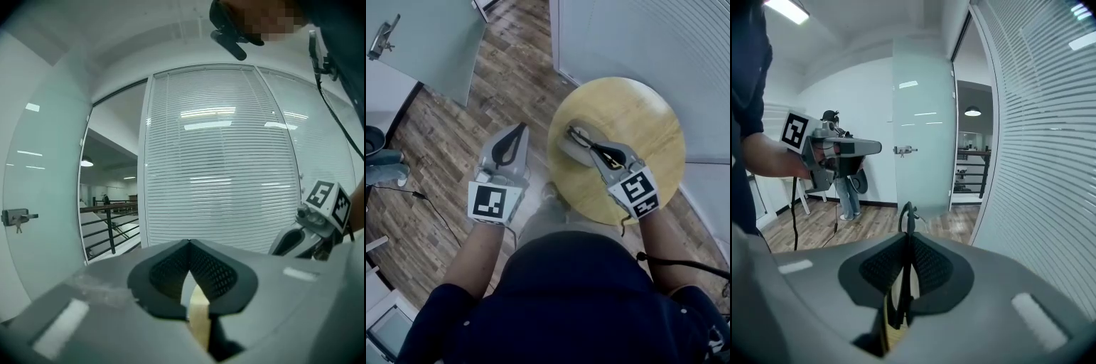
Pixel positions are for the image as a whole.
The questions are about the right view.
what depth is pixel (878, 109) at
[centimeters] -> 138.8cm.
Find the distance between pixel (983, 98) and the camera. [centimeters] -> 260.8cm.
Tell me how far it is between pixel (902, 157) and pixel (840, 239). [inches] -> 50.8in.
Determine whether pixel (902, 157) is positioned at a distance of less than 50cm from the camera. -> No.
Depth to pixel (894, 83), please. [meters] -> 0.755m.
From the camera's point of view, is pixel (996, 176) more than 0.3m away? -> Yes.
